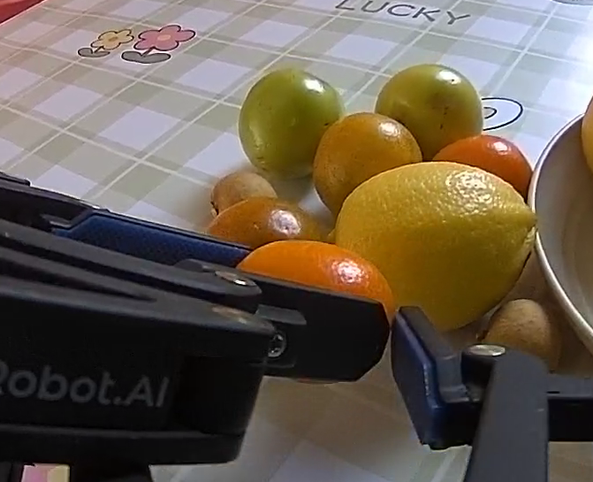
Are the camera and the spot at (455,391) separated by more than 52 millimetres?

yes

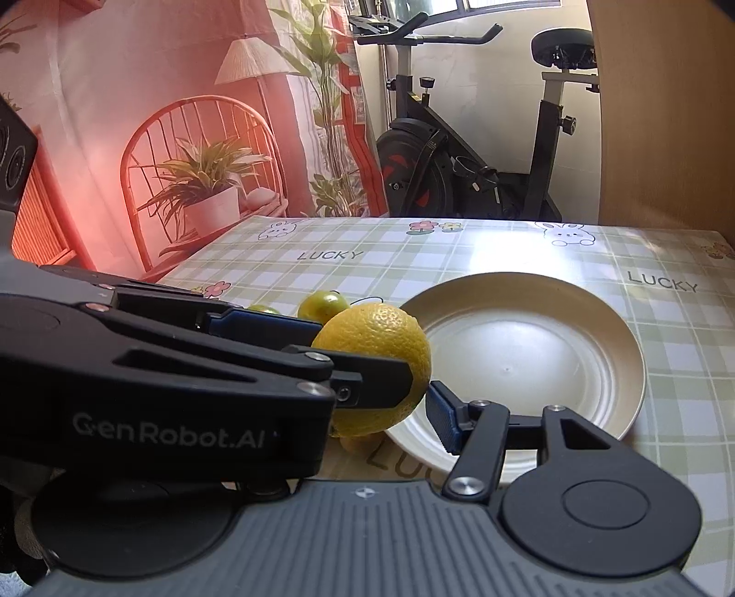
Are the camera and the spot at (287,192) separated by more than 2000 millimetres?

no

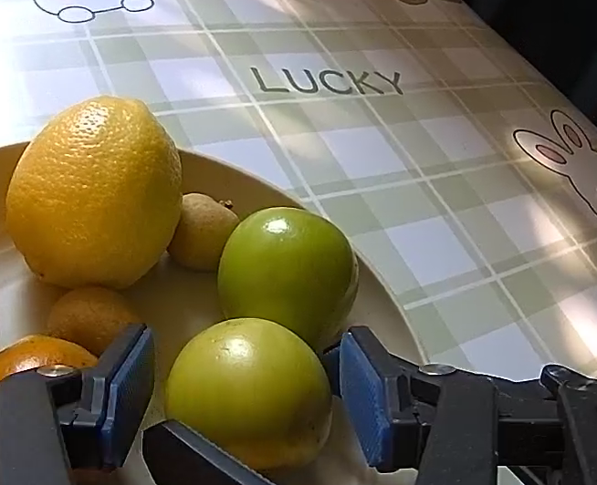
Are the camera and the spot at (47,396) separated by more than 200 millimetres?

no

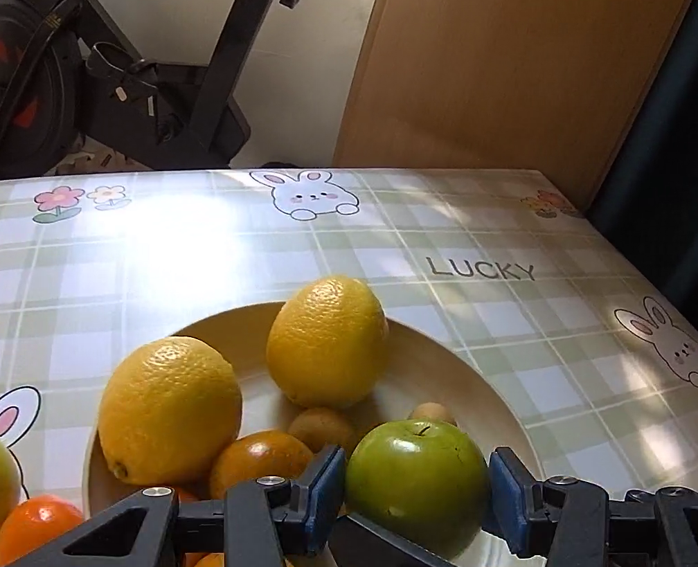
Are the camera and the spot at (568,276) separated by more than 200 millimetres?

yes

